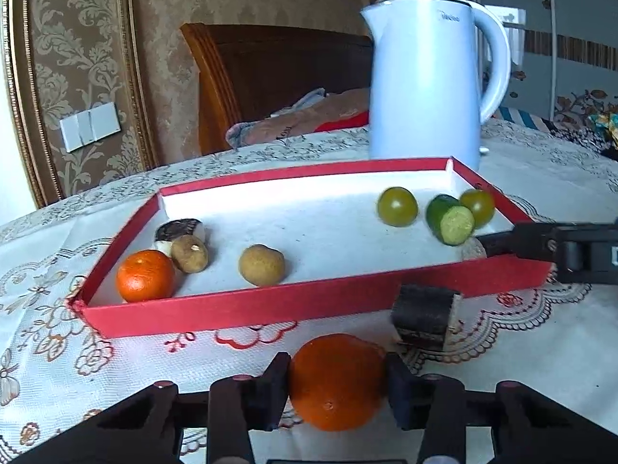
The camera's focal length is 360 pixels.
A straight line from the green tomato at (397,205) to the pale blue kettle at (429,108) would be seventeen centimetres long.
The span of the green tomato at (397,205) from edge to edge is three centimetres.
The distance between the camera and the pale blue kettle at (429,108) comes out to thirty-eight centimetres.
